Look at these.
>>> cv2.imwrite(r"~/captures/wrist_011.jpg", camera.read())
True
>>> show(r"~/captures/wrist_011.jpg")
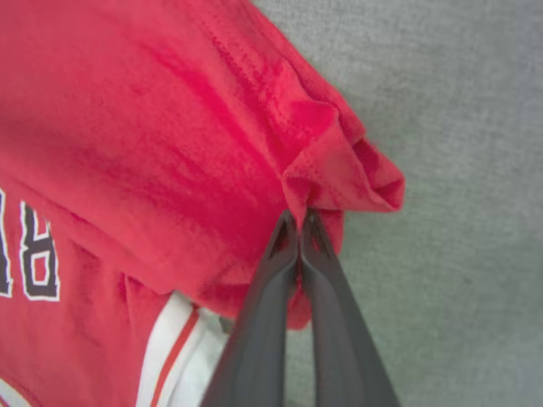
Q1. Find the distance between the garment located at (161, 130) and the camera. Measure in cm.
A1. 12.3 cm

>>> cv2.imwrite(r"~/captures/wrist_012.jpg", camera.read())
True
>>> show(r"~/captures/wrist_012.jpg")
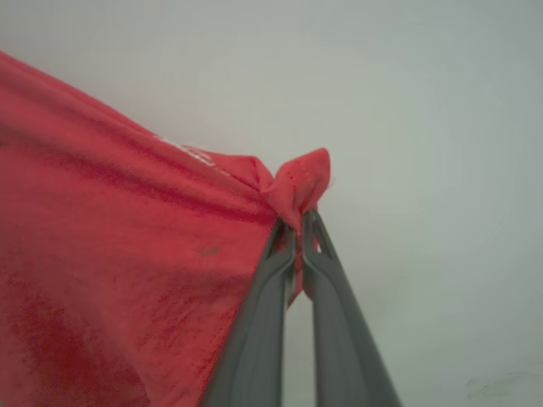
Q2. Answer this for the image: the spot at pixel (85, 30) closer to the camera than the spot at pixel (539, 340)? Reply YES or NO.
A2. YES

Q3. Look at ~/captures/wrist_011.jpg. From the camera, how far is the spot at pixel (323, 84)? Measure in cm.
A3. 10.6 cm

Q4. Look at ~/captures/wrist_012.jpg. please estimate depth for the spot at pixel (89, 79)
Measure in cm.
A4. 21.9 cm

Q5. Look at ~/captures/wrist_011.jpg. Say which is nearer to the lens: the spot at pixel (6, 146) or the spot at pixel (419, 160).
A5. the spot at pixel (419, 160)

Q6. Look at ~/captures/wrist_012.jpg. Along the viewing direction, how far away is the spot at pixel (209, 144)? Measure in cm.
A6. 22.9 cm

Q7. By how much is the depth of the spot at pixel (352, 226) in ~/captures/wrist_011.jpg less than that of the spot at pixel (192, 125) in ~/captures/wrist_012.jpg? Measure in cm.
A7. 10.5 cm

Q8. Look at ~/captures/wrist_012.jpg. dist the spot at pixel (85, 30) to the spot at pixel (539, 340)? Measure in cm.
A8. 52.2 cm

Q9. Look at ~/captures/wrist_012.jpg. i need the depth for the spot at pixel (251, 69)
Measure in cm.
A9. 20.4 cm

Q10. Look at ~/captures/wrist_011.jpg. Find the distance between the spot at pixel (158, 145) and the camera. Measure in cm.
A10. 12.4 cm

